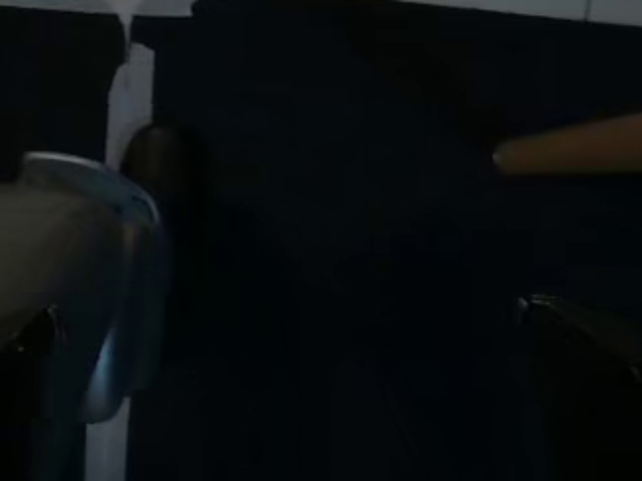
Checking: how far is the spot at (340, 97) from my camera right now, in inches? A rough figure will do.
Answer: 25
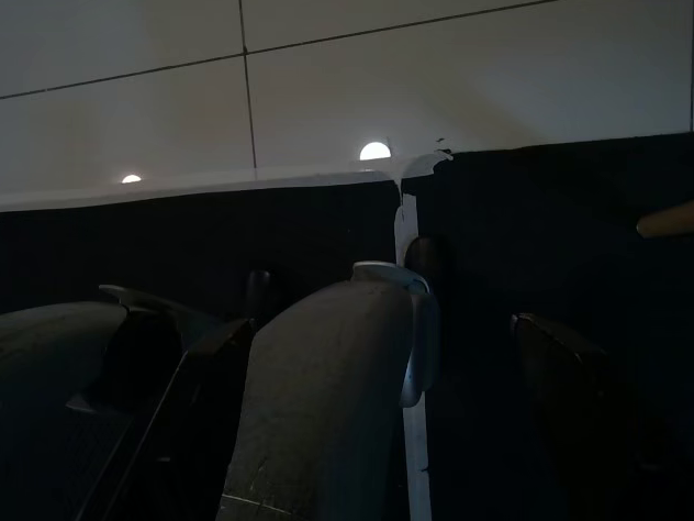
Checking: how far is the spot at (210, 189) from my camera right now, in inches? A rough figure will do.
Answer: 28
